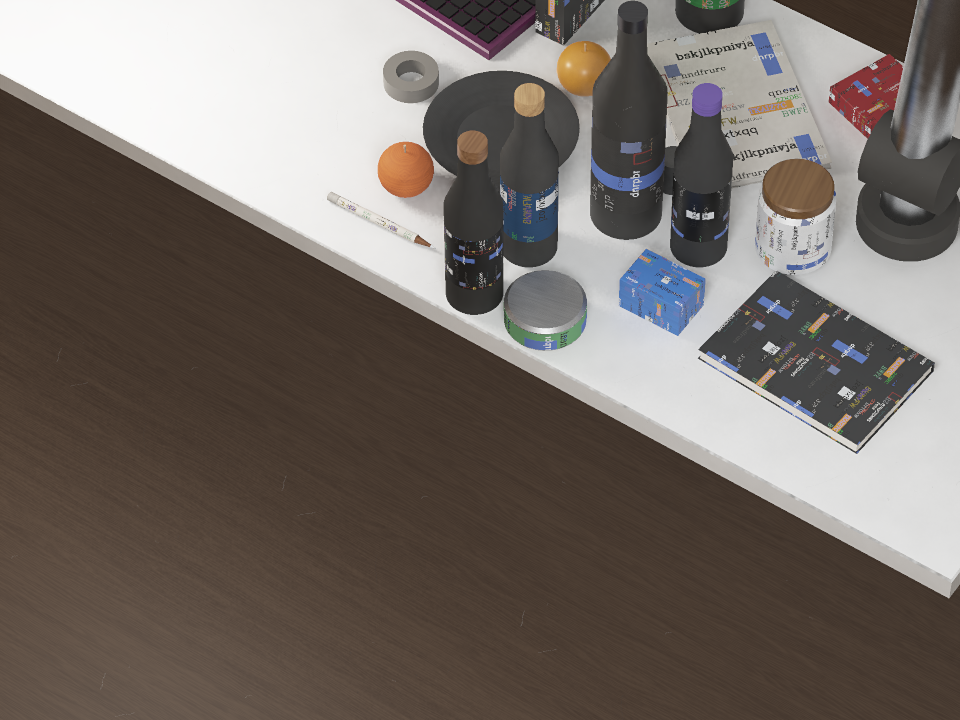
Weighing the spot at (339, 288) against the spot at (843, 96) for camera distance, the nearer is the spot at (843, 96).
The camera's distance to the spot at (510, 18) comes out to 403cm.
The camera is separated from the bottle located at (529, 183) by 373cm.
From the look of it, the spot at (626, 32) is 364cm from the camera.
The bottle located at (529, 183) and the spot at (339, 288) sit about 91cm from each other.
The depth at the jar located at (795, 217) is 375cm.
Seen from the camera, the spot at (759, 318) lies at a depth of 376cm.
